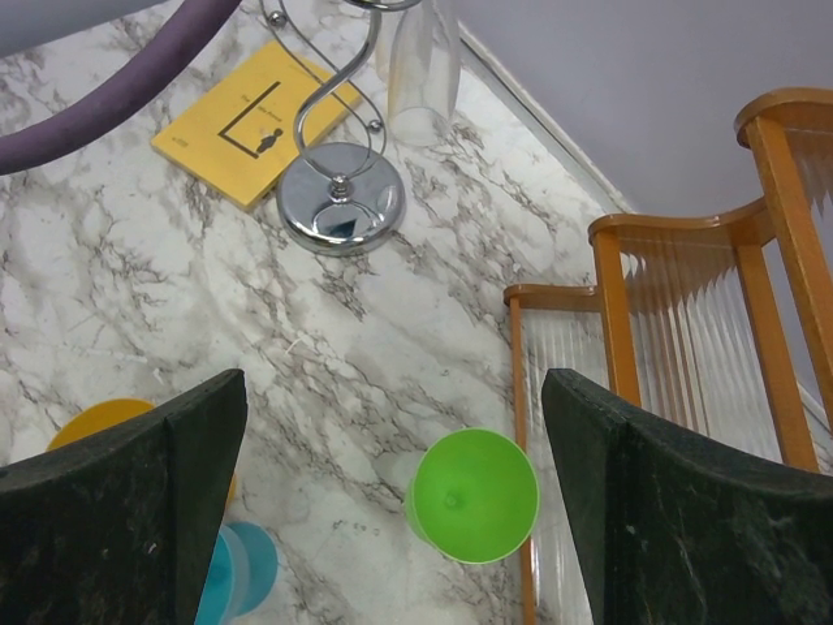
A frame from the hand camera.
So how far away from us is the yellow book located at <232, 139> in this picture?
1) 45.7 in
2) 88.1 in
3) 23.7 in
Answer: 3
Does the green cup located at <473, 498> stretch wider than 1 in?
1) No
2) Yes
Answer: 2
